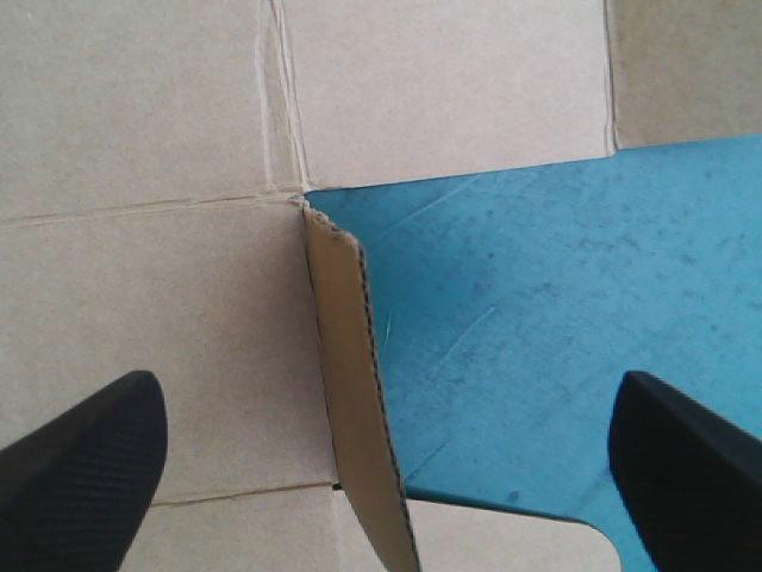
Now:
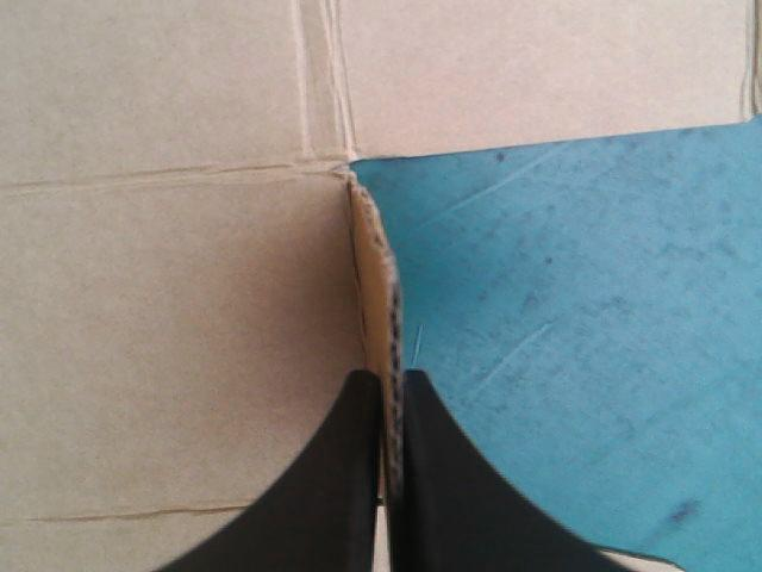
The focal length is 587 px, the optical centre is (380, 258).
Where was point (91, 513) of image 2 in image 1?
hidden
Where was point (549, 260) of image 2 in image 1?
[491, 255]
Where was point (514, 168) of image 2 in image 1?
[458, 182]
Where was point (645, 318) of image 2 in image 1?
[571, 298]
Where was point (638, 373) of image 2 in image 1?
[569, 344]
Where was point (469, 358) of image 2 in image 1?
[432, 339]
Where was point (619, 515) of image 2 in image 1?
[565, 468]
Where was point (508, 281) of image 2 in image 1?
[459, 273]
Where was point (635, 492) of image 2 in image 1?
[576, 448]
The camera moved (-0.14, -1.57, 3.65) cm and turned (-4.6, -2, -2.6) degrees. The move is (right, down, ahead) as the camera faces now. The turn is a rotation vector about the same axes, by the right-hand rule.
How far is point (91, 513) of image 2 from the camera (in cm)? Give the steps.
Match in image 1: hidden, so can't triangulate
Depth by eye ≈ 17.6 cm
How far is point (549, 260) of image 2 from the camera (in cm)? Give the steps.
Match in image 1: (491, 255)
Lens distortion: small
Corrected for the turn = (491, 255) rotated by (4.6, 2, 2.6) degrees = (514, 213)
Parallax in y = 213 − 260 = -47 px
Pixels from centre = 213 − 258 = -45 px
Depth = (focal length × move down − pixels from centre × move ahead) / parallax = (587 × (-1.57) − (-45) × 3.65) / (-47) = (-921.59 − (-164.25)) / (-47) = -757.34 / (-47) = 16.1 cm
